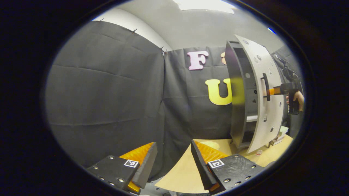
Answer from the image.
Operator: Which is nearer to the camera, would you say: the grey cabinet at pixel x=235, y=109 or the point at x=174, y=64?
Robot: Looks like the grey cabinet at pixel x=235, y=109.
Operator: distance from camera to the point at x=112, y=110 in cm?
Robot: Around 49 centimeters.
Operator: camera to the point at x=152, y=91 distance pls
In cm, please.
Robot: Approximately 92 centimeters.
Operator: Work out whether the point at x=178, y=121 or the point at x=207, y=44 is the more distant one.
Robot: I'd go with the point at x=207, y=44.
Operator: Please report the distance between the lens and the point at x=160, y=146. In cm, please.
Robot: Close to 90 centimeters.
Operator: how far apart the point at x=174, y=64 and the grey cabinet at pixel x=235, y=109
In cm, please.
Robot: Looks like 96 centimeters.
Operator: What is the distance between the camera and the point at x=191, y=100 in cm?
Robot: I'd say 99 centimeters.
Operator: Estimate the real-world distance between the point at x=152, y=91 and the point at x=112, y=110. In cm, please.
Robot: They're about 51 centimeters apart.
